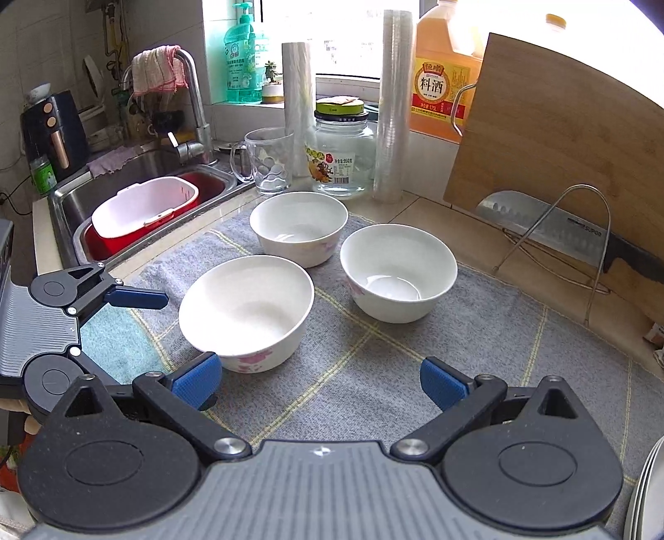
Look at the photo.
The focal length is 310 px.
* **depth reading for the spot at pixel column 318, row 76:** 601 mm
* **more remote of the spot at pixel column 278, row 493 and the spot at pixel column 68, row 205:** the spot at pixel column 68, row 205
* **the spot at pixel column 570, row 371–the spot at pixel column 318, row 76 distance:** 731 mm
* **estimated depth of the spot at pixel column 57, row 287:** 167 mm
